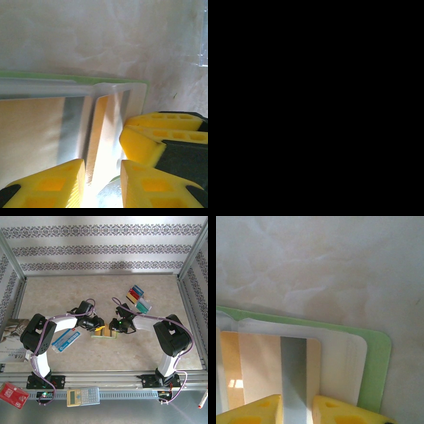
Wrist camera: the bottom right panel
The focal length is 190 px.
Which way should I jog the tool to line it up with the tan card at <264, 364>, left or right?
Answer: Left
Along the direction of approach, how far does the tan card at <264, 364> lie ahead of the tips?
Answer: 1.3 centimeters
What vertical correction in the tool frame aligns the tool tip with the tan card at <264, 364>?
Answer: Up 1.5 centimeters
